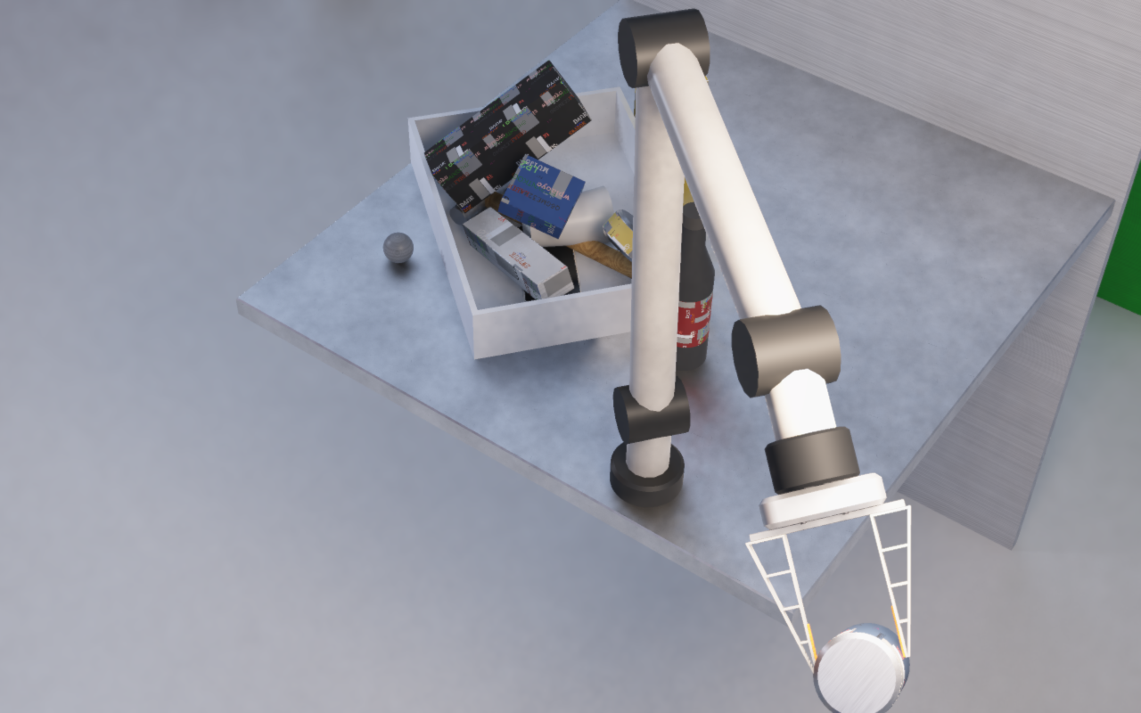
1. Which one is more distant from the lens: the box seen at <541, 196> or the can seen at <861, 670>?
The more distant is the box.
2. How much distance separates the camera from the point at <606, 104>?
About 7.7 ft from the camera.
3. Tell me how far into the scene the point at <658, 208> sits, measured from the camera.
Looks like 5.4 ft.
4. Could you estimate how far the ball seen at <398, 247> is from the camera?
7.1 ft from the camera.
